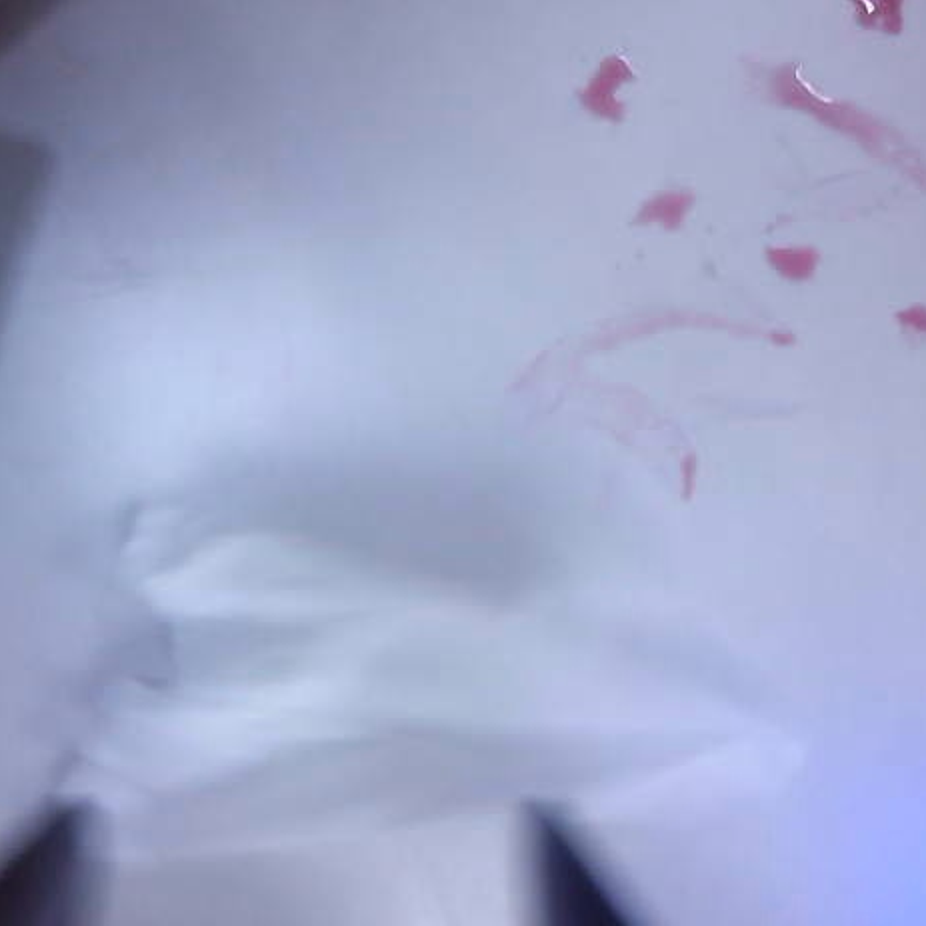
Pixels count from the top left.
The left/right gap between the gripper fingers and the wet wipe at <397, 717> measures 0.009 m right.
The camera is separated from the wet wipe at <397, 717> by 0.247 m.
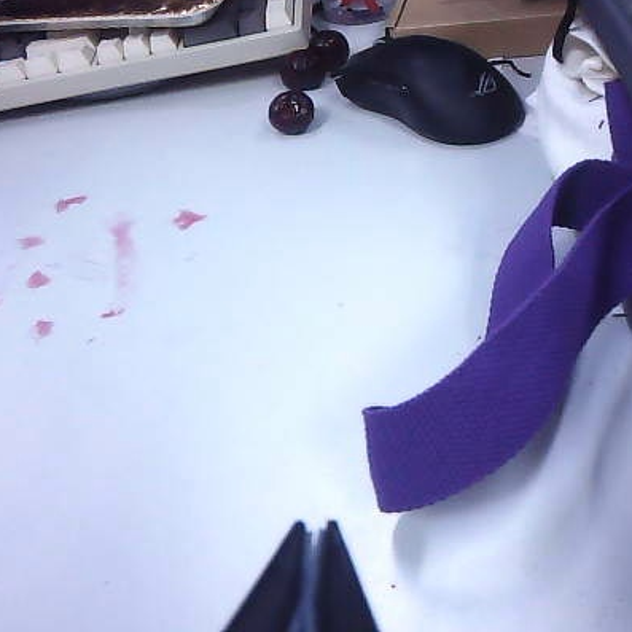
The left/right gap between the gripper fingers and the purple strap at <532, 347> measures 0.052 m right.
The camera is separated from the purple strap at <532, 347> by 0.220 m.
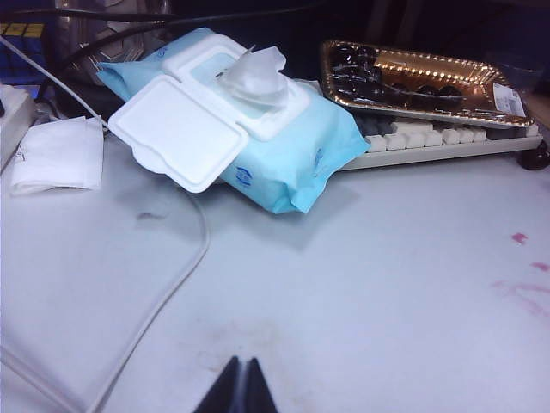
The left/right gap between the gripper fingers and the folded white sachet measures 0.202 m left.
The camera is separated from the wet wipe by 0.345 m.
